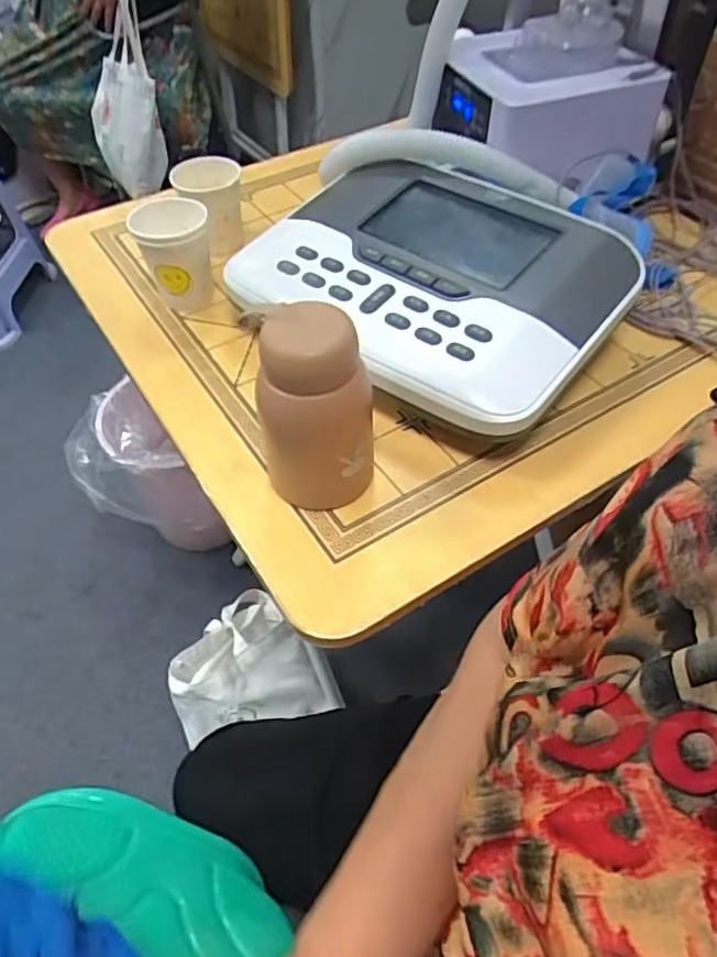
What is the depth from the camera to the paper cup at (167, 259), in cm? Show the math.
Edges: (150, 197), (206, 306)
Physical size across the view ≈ 11.4 cm
Size in the image = sqrt((206 - 150)^2 + (306 - 197)^2) = 123 px
Focal length ≈ 660 px
Depth = focal length * physical size / size in the image = 660 * 11.4 / 123 = 61.2 cm
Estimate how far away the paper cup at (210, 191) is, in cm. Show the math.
Edges: (185, 160), (239, 248)
Physical size across the view ≈ 10.4 cm
Size in the image = sqrt((239 - 185)^2 + (248 - 160)^2) = 103 px
Depth = focal length * physical size / size in the image = 660 * 10.4 / 103 = 66.6 cm
